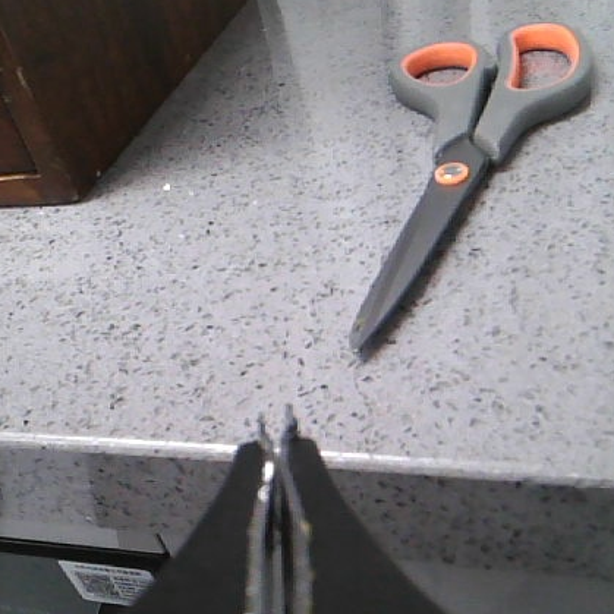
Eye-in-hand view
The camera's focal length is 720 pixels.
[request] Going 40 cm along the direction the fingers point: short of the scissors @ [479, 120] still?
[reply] No.
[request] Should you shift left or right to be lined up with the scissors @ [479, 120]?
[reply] Pretty sure it's right.
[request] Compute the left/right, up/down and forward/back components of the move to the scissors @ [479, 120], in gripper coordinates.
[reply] Shift 7.4 cm to the right, 4.0 cm up and 16.1 cm forward.
